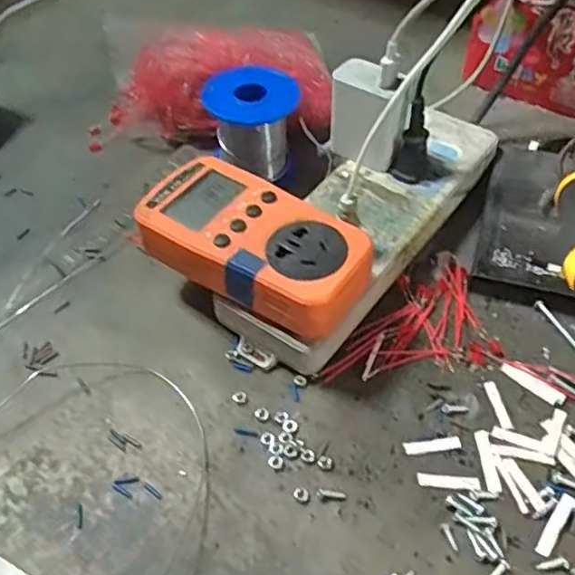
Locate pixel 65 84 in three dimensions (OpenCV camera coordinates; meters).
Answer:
(-0.179, -0.164, 0.506)

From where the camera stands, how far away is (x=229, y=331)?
368 mm

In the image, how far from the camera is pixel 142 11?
60.4 cm

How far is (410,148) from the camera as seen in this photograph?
15.74 inches

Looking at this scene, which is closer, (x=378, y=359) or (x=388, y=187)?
(x=378, y=359)

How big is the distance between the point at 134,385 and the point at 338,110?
0.215 m

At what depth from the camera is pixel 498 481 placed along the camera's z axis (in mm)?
303

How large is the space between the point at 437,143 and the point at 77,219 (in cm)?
25.6

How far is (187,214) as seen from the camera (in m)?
0.344

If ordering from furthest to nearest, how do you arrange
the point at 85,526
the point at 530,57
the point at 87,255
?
the point at 530,57
the point at 87,255
the point at 85,526

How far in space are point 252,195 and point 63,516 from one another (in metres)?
0.192

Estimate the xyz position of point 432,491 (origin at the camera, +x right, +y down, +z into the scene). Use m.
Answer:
(0.072, 0.101, 0.302)

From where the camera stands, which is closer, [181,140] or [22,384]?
[22,384]

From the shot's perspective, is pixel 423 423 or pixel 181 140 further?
pixel 181 140

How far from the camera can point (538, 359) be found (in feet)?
1.143

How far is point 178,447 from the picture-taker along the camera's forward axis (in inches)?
12.60

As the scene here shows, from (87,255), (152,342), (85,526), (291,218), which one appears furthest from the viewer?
(87,255)

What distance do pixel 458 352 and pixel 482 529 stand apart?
0.102 meters

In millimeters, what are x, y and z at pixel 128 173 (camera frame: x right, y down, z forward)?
(-120, -86, 469)

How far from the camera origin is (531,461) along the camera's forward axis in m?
0.309

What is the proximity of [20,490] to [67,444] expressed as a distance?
0.031m

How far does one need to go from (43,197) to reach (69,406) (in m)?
0.177

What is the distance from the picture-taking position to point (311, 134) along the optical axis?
0.460 m
